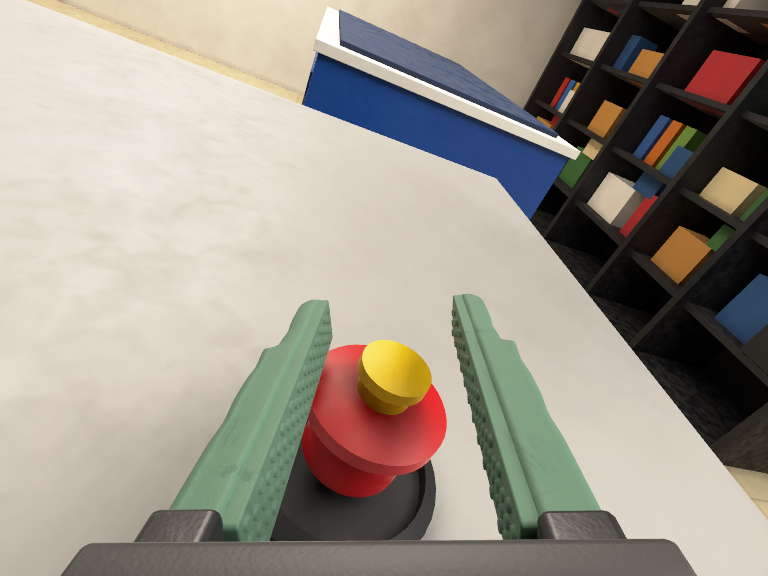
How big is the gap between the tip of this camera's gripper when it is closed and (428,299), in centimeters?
19.0

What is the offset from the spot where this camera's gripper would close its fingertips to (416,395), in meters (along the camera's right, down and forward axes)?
(0.009, 0.027, -0.017)

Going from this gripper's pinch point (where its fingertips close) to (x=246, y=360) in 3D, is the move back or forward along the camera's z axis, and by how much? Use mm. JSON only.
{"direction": "forward", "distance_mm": 64}

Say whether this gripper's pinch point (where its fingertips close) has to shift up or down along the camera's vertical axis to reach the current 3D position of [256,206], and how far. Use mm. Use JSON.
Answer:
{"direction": "up", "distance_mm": 82}

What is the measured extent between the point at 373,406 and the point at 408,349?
0.026 metres

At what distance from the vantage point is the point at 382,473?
0.148m

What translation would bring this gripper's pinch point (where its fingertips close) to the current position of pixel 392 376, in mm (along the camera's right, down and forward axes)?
(0, 20, -16)

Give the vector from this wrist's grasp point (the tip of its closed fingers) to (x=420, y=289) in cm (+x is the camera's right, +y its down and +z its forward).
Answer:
(2.8, -1.0, 19.5)

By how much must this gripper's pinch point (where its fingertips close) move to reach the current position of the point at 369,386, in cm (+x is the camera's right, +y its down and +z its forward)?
(-0.8, 2.3, -1.8)

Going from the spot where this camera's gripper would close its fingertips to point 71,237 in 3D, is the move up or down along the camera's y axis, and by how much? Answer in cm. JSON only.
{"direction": "up", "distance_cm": 4.1}

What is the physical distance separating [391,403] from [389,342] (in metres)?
0.026

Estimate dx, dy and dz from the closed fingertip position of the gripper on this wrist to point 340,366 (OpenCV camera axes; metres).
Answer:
(-0.020, 0.020, 0.002)

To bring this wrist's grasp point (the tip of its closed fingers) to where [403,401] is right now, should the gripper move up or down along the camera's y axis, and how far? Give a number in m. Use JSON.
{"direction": "down", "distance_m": 0.028}

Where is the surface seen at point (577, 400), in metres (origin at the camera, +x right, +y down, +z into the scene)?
(0.145, 0.084, 0.320)

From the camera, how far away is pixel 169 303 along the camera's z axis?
0.243 meters

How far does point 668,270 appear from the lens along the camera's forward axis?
8.621 ft

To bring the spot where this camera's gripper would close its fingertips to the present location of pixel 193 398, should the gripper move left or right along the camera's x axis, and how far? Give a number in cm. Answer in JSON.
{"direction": "left", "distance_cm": 9.3}

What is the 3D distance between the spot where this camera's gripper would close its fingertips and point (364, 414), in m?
0.038

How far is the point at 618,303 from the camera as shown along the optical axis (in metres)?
3.073

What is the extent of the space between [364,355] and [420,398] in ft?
0.083
